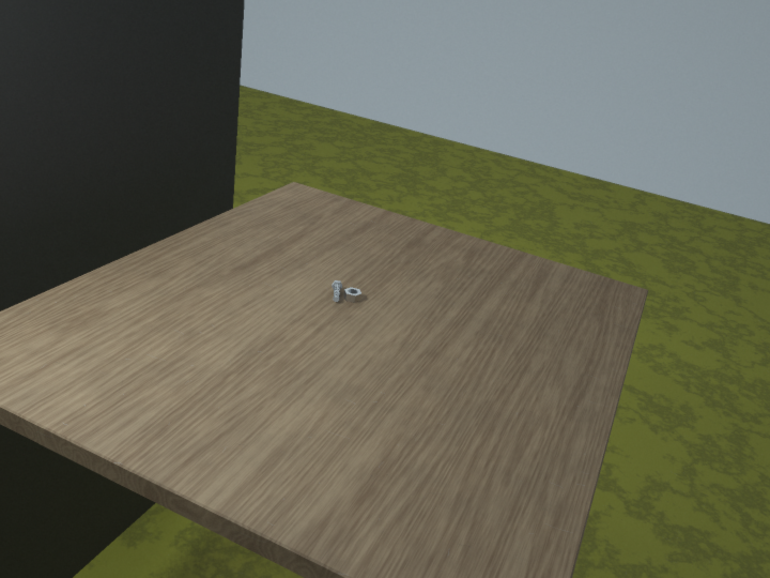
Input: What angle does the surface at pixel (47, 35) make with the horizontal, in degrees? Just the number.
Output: 90
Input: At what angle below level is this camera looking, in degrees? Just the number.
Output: 27
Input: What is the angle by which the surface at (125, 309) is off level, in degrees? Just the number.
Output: 0
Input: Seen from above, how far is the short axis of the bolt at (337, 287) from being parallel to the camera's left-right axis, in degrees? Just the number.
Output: 6
